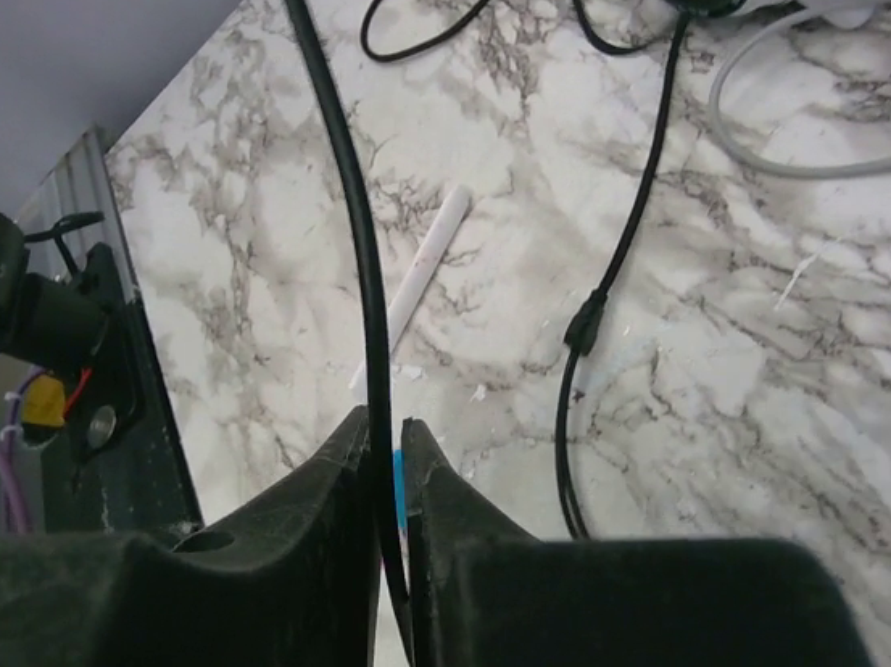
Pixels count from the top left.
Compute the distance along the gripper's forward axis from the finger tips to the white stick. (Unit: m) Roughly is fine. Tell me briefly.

Around 0.19 meters forward.

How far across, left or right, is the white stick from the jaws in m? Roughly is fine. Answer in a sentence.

That's 0.03 meters right.

